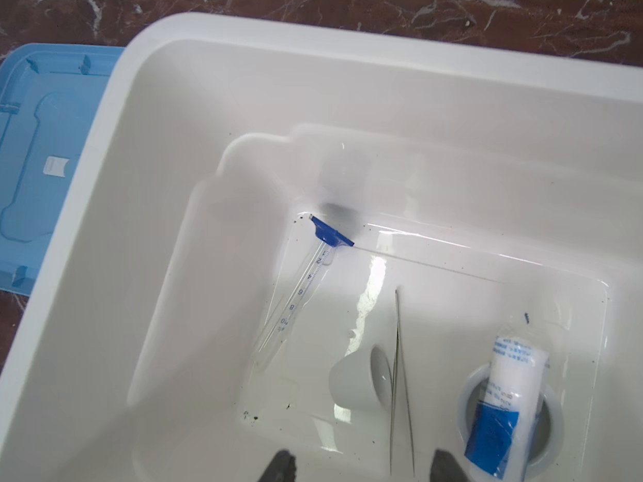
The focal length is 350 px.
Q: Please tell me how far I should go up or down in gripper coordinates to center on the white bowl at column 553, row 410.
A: Down: 94 millimeters.
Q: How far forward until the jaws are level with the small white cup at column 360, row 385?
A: 126 millimeters.
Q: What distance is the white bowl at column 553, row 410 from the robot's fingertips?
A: 190 millimeters.
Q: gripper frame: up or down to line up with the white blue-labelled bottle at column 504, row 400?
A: Down.
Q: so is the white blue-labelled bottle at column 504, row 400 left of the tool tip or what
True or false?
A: False.
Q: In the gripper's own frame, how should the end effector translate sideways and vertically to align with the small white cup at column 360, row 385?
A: Right: 3 millimeters, down: 95 millimeters.
